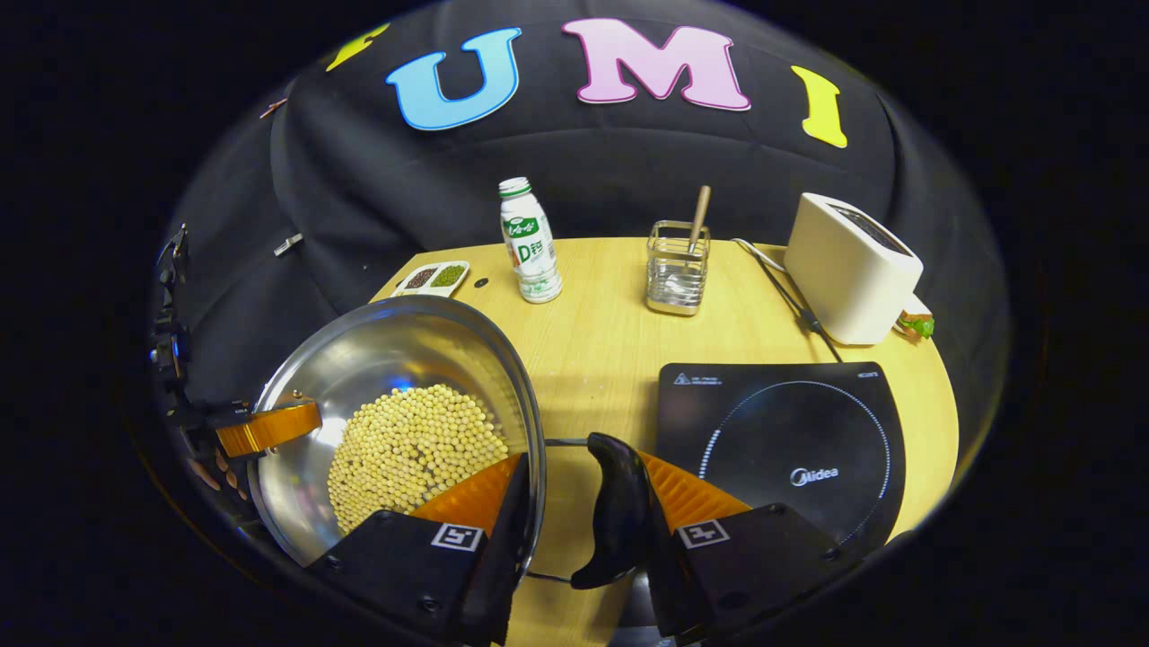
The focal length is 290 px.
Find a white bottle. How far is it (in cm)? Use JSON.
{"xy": [528, 238], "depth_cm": 35.3}
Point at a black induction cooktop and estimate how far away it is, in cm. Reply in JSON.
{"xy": [781, 440], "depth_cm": 17.6}
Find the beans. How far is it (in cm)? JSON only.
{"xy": [413, 449], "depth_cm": 18.2}
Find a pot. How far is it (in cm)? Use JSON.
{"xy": [395, 359], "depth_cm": 21.5}
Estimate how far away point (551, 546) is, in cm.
18.7
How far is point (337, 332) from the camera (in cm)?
18.8
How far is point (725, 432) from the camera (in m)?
0.197
